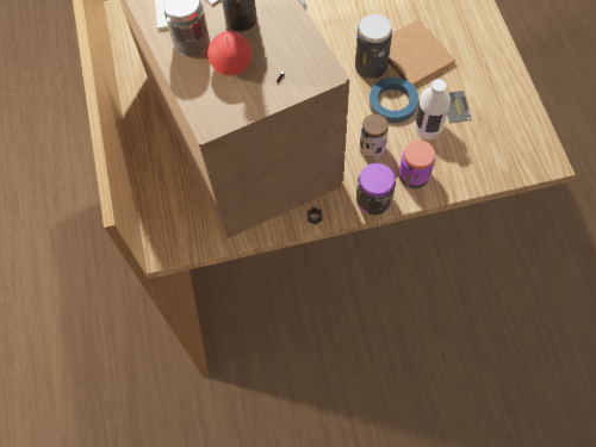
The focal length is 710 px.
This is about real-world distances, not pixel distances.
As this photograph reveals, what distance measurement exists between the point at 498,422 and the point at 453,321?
1.169ft

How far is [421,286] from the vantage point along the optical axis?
2.471 metres

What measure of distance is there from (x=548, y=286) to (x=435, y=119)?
3.729 feet

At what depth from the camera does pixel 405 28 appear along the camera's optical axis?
1.767m

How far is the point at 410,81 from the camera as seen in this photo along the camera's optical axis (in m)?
1.699

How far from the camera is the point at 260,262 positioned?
2.526 metres

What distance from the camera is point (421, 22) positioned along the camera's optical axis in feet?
5.820

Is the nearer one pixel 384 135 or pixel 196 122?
pixel 196 122

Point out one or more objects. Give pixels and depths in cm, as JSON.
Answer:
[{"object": "jar", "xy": [376, 188], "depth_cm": 148.8}]

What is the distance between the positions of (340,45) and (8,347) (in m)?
1.547

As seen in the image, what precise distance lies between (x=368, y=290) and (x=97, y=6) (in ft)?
4.264

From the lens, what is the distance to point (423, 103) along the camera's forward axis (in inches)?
61.14

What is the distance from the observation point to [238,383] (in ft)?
7.693

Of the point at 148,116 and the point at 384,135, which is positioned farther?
the point at 148,116

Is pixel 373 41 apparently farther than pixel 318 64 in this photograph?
Yes

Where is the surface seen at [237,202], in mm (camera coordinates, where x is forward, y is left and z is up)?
(1438, 122, 44)

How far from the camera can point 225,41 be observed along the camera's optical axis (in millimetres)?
1209

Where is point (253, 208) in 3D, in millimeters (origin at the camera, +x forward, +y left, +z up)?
(1492, 94, 33)
